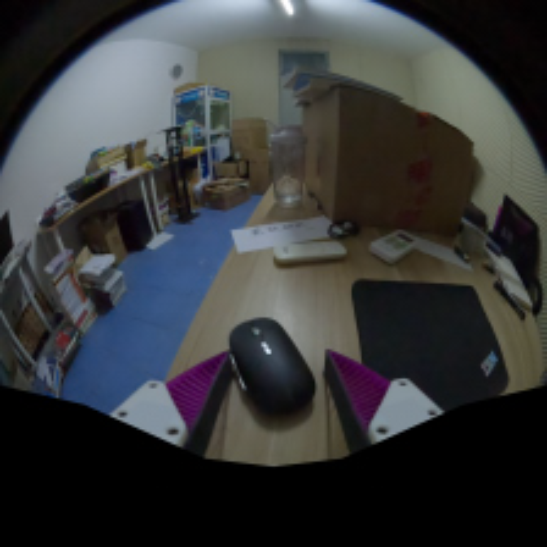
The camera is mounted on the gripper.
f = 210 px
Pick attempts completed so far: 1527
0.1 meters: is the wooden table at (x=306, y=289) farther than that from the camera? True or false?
true

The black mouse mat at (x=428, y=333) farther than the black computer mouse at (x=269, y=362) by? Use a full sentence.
Seen from the camera, the black mouse mat at (x=428, y=333) lies further off than the black computer mouse at (x=269, y=362) by about 0.042 meters.

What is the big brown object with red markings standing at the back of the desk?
A cardboard box

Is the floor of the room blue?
Yes, the floor is blue.

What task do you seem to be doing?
Grasping or placing a computer mouse

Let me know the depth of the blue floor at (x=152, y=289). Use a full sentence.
The image puts the blue floor at (x=152, y=289) at a depth of 1.378 meters.

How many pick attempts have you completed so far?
1527 pick attempts

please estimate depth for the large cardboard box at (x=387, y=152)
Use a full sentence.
In camera coordinates, the large cardboard box at (x=387, y=152) has a depth of 0.334 meters.

